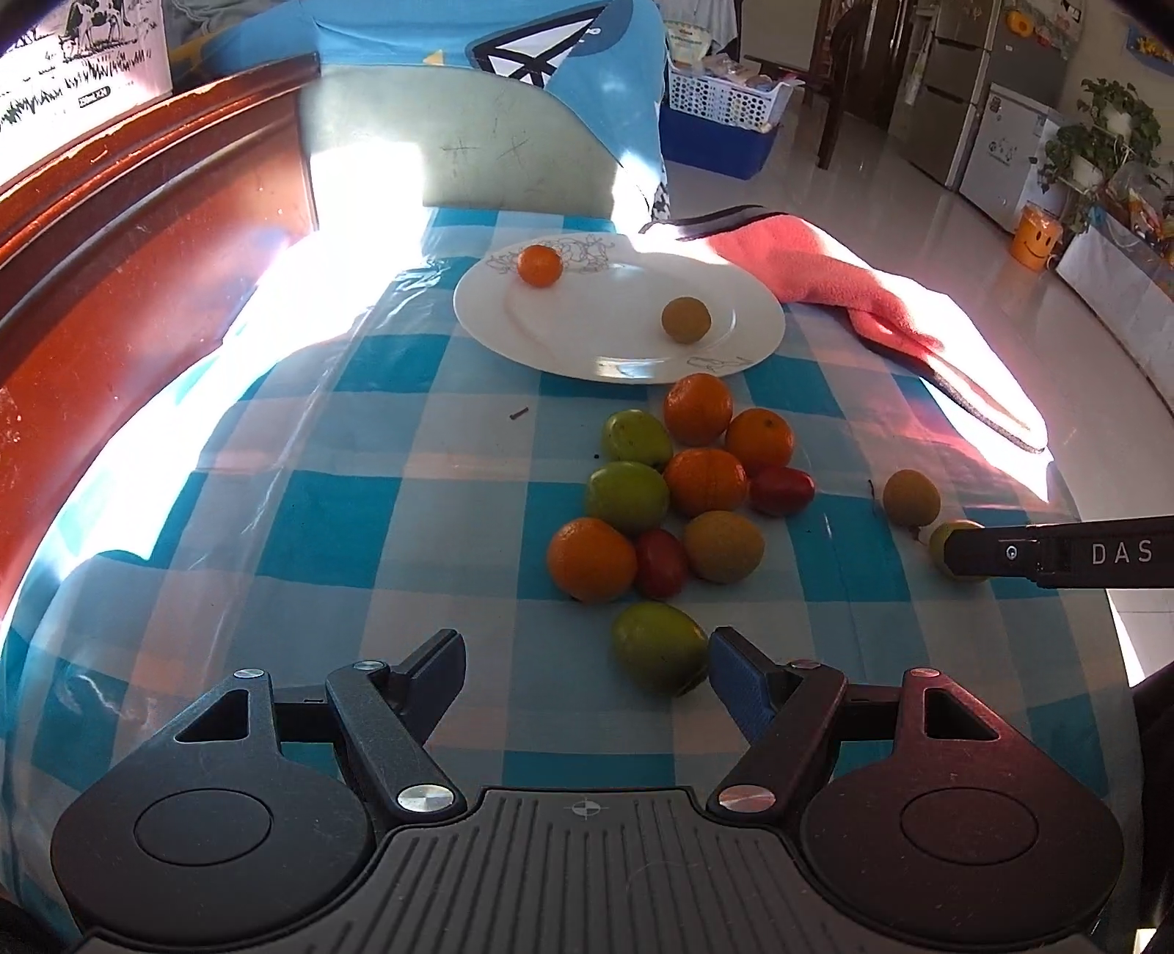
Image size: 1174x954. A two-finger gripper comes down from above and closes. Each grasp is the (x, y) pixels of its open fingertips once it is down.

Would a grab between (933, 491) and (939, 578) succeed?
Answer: No

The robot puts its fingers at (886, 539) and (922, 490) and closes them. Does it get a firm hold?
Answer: Yes

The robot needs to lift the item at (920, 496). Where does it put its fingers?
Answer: [[852, 518], [951, 511]]

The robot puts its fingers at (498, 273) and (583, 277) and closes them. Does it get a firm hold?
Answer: Yes

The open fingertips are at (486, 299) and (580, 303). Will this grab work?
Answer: No

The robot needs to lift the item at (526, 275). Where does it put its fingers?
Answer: [[506, 271], [574, 285]]

